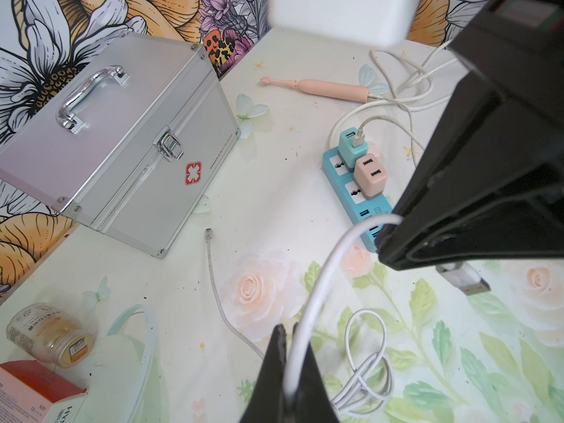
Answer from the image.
est. distance the USB plug at (x=464, y=282) to the pink toothbrush at (x=326, y=87):
41.8 centimetres
the spot at (x=344, y=339) distance to camera:
29.9 centimetres
the teal adapter at (x=348, y=139) z-depth:
32.6 centimetres
the spot at (x=502, y=29) range from camera:
7.7 centimetres
camera depth of the pink adapter at (x=369, y=175):
30.0 centimetres
